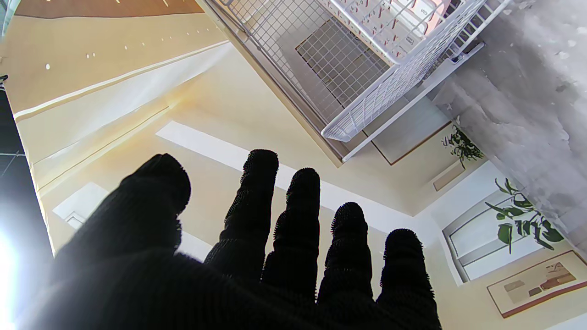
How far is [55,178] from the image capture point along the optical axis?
0.748 m

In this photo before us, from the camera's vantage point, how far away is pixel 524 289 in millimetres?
462

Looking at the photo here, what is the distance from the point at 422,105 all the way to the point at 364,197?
8.39 inches

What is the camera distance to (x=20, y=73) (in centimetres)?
90.3

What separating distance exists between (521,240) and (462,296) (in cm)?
15.5

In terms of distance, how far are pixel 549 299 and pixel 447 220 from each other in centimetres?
21.7

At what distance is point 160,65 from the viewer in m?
0.698

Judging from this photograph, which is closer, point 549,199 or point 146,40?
point 549,199

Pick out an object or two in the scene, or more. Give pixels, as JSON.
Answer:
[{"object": "keyboard", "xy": [395, 23]}, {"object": "basket", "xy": [390, 68]}]

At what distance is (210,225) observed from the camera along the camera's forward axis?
1.973ft

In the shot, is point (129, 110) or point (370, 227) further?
point (129, 110)

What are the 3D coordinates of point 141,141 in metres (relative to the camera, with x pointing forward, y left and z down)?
(0.681, 0.395, -0.079)

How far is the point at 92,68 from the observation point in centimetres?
80.1

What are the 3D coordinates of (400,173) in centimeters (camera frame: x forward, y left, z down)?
(50.3, -23.0, 0.5)

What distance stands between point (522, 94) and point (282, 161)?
0.411 m

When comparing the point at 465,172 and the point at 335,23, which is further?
the point at 335,23

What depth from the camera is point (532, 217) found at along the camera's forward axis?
46.2 centimetres

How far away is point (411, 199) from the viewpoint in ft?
1.635
